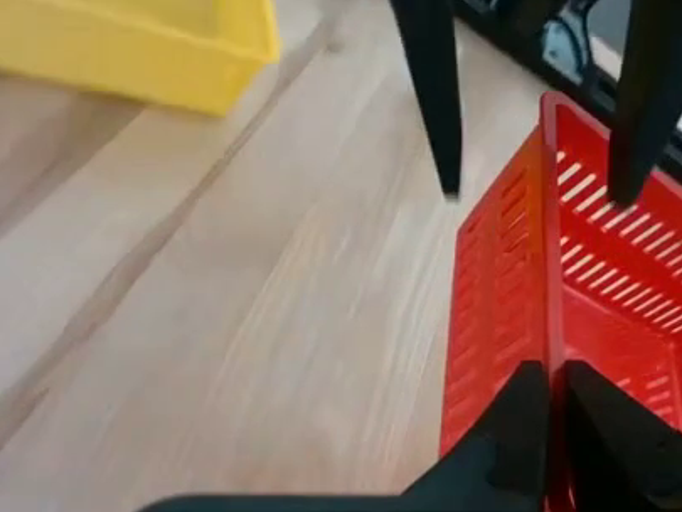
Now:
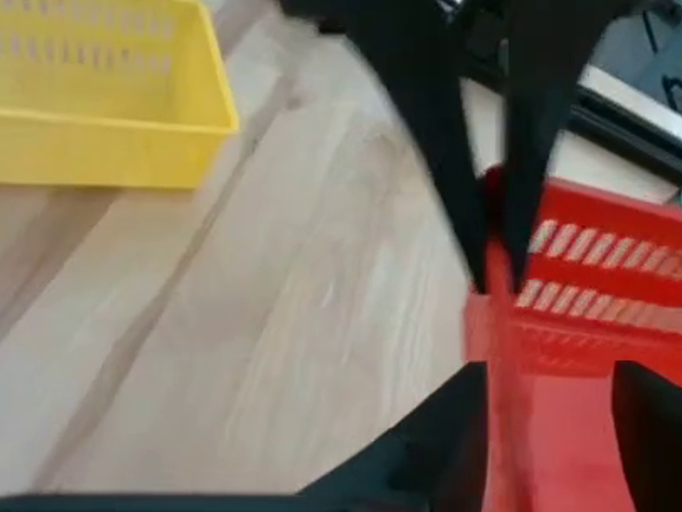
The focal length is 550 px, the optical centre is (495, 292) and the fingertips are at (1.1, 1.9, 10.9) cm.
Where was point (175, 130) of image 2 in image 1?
[209, 46]
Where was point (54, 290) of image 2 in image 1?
[67, 191]
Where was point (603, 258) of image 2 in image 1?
[615, 226]
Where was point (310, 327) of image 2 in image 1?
[322, 271]
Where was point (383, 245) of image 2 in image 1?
[404, 203]
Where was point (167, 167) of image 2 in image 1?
[197, 86]
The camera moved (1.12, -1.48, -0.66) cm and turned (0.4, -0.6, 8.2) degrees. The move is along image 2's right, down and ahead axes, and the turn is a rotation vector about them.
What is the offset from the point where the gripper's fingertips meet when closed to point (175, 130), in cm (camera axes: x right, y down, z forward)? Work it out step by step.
Same point in image 1: (209, 46)
Lens distortion: small
Without the rotation = (209, 46) rotated by (-0.4, 0.6, -8.2) degrees = (186, 94)
Shift in y = 94 - 130 = -36 px
Pixels from centre = 94 - 292 = -198 px
Depth = (focal length * move down - pixels from centre * move ahead) / shift = (550 * (-1.48) - (-198) * (-0.66)) / (-36) = (-814 - 130.68) / (-36) = -944.68 / (-36) = 26.2 cm
Right of the camera ≈ -15.4 cm
Down from the camera ≈ -7.8 cm
From the fingertips = (right, down, depth) - fingertips = (-15.4, -7.8, 26.2) - (1.1, 1.9, 10.9) = (-16.5, -9.7, 15.3) cm
Between the fingers? no
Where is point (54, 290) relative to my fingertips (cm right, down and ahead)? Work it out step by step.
Same point in image 1: (67, 191)
Lens distortion: small
Without the rotation = (67, 191) rotated by (-0.4, 0.6, -8.2) degrees = (67, 257)
Shift in y = 257 - 290 = -33 px
Pixels from centre = 257 - 292 = -35 px
Depth = (focal length * move down - pixels from centre * move ahead) / shift = (550 * (-1.48) - (-35) * (-0.66)) / (-33) = (-814 - 23.1) / (-33) = -837.1 / (-33) = 25.4 cm
Right of the camera ≈ -20.7 cm
Down from the camera ≈ -0.1 cm
From the fingertips = (right, down, depth) - fingertips = (-20.7, -0.1, 25.4) - (1.1, 1.9, 10.9) = (-21.8, -2.0, 14.5) cm
Between the fingers? no
